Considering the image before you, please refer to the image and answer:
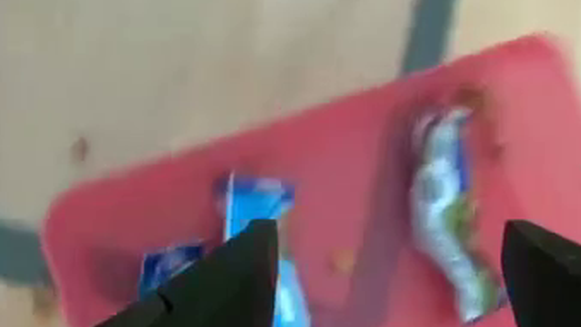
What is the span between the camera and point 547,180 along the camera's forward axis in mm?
326

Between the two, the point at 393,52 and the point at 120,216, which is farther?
the point at 393,52

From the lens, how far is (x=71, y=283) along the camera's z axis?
263 mm

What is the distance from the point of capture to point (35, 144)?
26.8 centimetres

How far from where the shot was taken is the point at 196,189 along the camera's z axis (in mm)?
282

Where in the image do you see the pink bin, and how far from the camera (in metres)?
(551,127), 0.325 metres

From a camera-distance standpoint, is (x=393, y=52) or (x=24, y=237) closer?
(x=24, y=237)

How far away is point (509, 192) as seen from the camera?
0.32 metres

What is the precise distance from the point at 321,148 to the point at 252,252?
214mm

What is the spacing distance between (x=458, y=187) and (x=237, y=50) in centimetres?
13.8

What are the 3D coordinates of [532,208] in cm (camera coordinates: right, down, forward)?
(14.6, 2.7, 32.4)

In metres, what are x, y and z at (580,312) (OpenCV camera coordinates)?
(0.041, 0.021, 0.076)

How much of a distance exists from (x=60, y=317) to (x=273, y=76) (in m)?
0.15

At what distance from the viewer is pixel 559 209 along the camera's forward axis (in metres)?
0.32

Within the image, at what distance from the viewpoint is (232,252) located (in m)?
0.09

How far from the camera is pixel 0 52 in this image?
0.27 m

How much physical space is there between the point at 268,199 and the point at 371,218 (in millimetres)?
62
